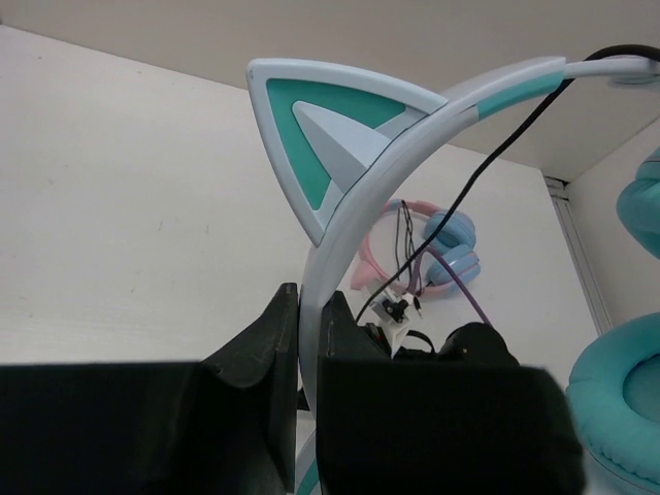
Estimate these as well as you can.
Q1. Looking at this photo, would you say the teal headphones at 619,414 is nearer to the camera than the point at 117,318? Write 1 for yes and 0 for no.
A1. 1

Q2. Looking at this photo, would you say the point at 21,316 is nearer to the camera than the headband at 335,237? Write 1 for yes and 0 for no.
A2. 0

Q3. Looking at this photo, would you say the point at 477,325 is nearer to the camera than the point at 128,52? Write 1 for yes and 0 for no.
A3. 1

